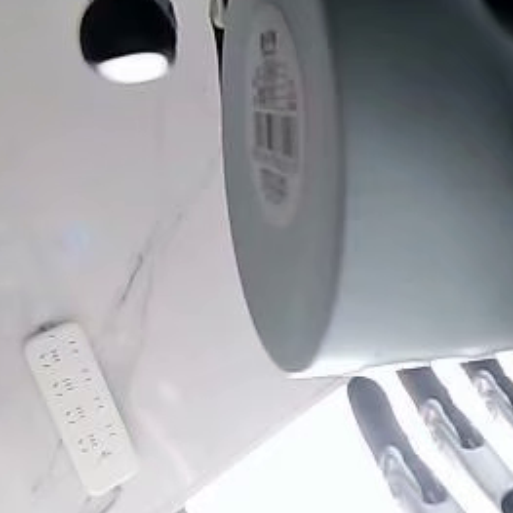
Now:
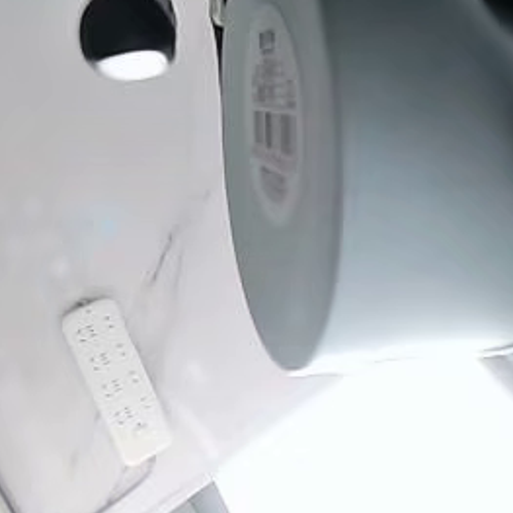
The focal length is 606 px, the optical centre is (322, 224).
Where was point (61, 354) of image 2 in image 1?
[23, 379]
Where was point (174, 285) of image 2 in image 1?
[144, 308]
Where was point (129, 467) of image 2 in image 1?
[93, 497]
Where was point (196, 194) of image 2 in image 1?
[167, 214]
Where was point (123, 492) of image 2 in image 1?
out of view
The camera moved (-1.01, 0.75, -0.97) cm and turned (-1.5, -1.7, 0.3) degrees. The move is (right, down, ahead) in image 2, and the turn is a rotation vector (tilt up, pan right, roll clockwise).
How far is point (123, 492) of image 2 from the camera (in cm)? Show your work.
Same point in image 1: out of view, so can't triangulate
Depth ≈ 73.9 cm
